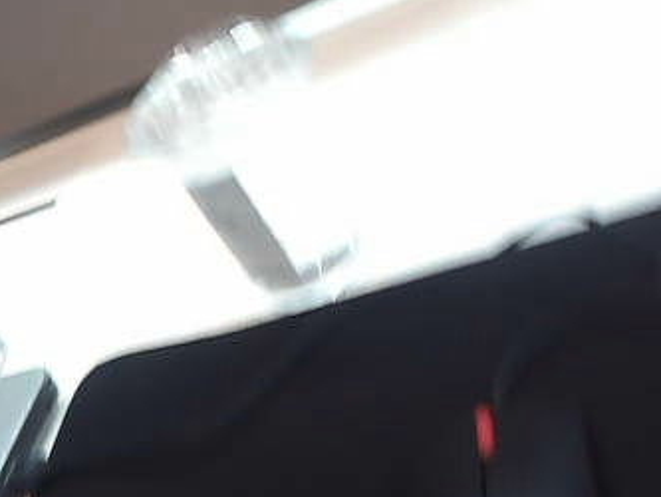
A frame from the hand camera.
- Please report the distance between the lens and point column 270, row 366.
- 0.407 m
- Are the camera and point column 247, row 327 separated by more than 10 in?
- Yes
